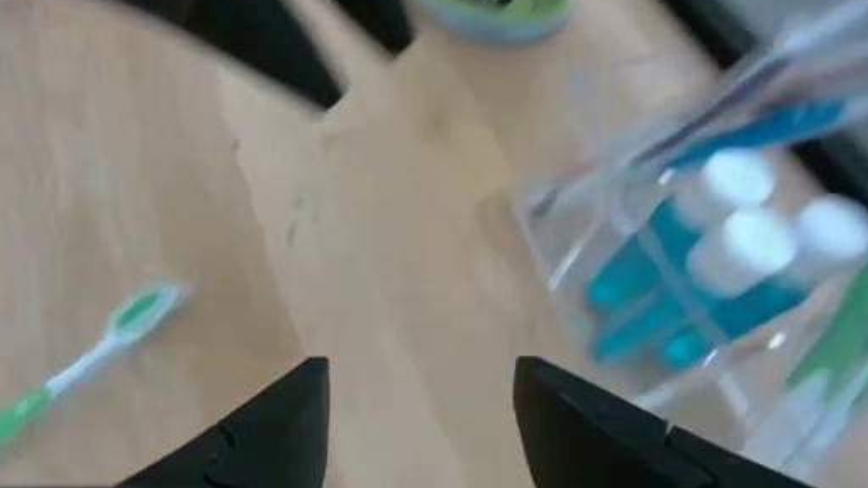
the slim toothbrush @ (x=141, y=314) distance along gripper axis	12 cm
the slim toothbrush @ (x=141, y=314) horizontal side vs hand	Left
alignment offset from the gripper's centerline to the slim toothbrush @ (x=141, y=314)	11 cm left; 4 cm down
